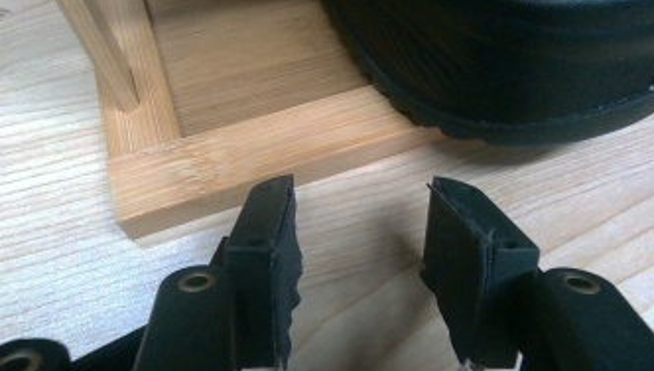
Operator: Quick one: the surface at (x=343, y=360) or the surface at (x=239, y=265), which is farther out from the camera?
Robot: The surface at (x=343, y=360).
Operator: Find the distance between the surface at (x=62, y=0) and the camera. No need to be exact.
Robot: 0.09 metres.
Operator: Depth estimate for the surface at (x=146, y=273), please. No need to be exact.
Robot: 0.11 metres.
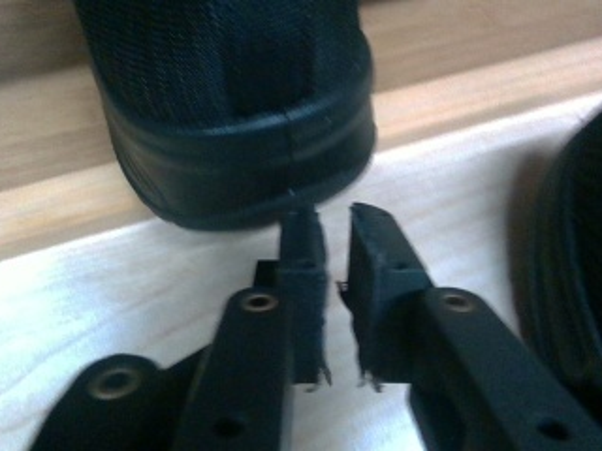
Operator: Quick one: the surface at (x=341, y=262) or the surface at (x=475, y=203), which is farther out from the camera?
Robot: The surface at (x=475, y=203).
Operator: Find the distance between the surface at (x=247, y=262) and the camera. No need to be exact.
Robot: 0.14 metres.
Operator: Depth estimate for the surface at (x=27, y=378), please. No need to be exact.
Robot: 0.12 metres.
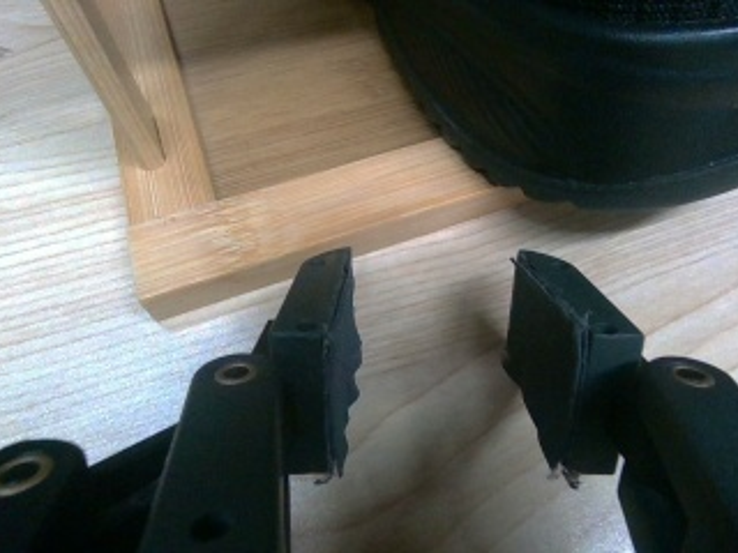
Operator: Quick one: the surface at (x=503, y=427) or the surface at (x=171, y=84), which is farther out from the camera?
Robot: The surface at (x=171, y=84).
Operator: Find the distance between the surface at (x=324, y=86) and the camera. No need to be exact.
Robot: 0.14 metres.
Operator: Depth estimate for the surface at (x=77, y=372), please. No need to be exact.
Robot: 0.11 metres.
